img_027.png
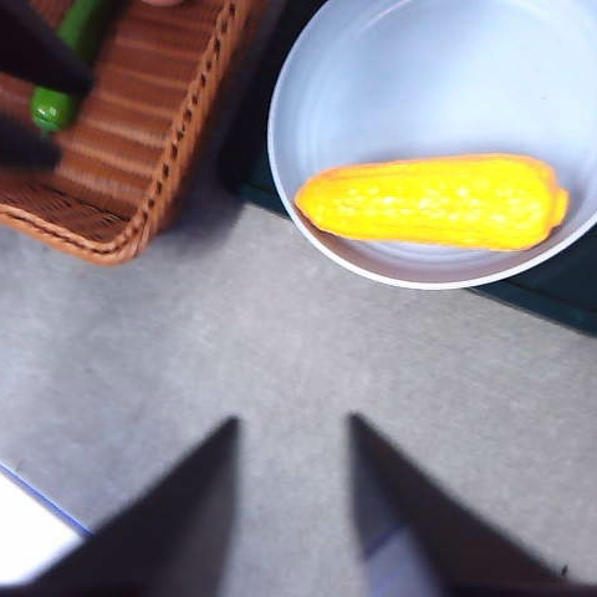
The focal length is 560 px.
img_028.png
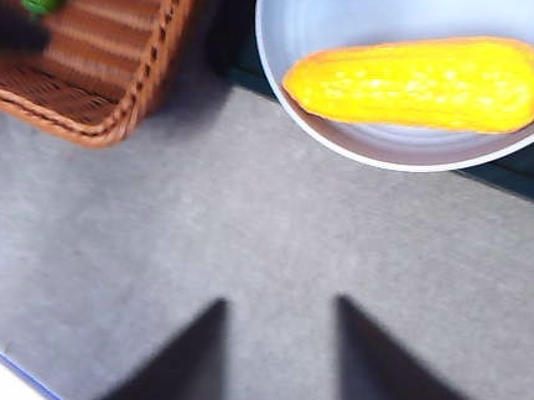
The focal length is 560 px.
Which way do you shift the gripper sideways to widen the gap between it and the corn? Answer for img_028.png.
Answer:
Left
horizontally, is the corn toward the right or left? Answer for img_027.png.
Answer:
Right
